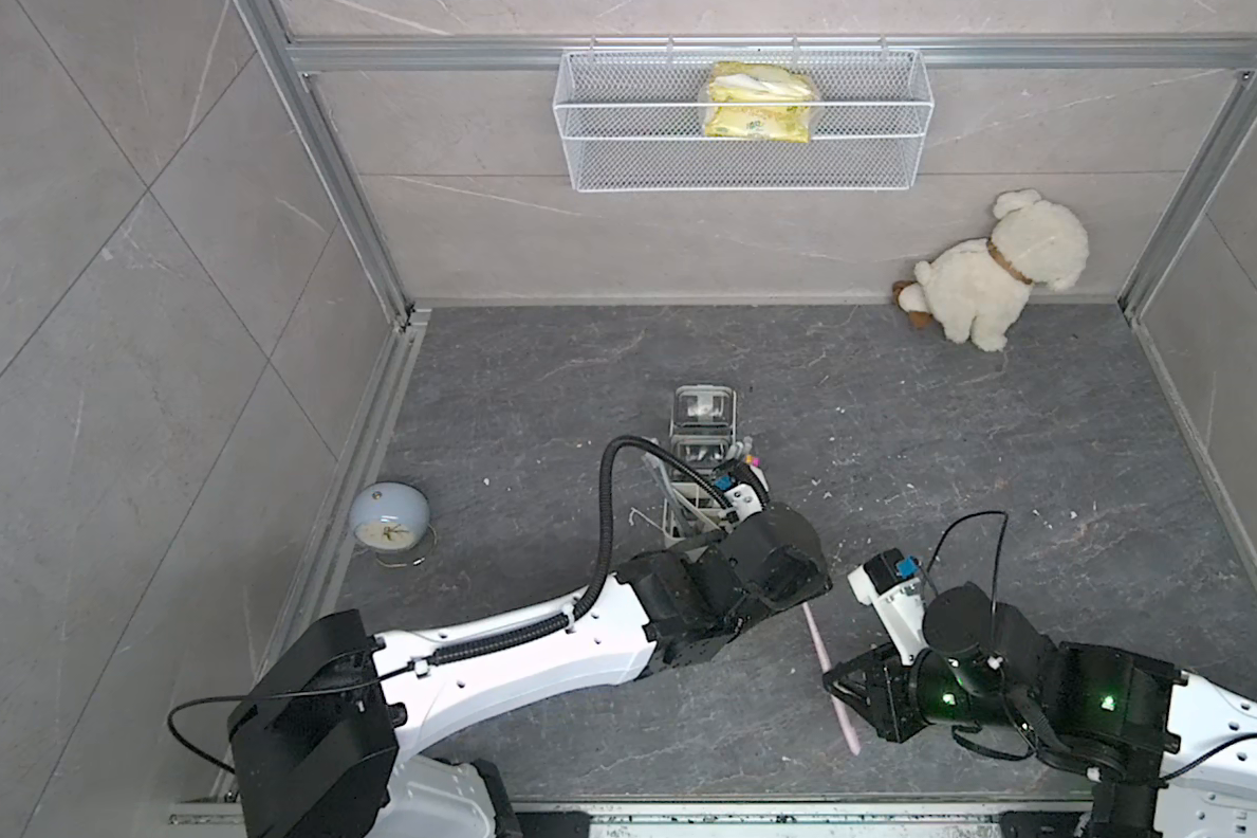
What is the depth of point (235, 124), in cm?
87.4
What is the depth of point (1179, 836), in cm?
61.6
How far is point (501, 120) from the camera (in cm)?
102.1
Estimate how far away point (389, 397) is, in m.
1.151
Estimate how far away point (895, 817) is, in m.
0.785
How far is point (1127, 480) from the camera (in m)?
1.035
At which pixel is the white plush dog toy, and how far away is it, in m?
(976, 291), 1.116 m
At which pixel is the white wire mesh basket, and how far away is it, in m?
(672, 120), 0.918 m
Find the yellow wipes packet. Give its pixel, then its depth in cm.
(747, 99), 89.5 cm
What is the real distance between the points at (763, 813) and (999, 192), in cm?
84.8
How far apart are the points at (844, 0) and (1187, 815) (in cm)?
87.2
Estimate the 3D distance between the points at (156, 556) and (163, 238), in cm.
31.7
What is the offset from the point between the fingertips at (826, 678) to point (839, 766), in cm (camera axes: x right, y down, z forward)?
2.5, 12.4, 7.9
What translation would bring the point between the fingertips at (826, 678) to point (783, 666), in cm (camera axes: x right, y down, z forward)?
-2.9, 4.4, 14.6
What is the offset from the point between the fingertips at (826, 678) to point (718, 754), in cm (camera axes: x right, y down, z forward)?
-10.3, 11.5, 8.5
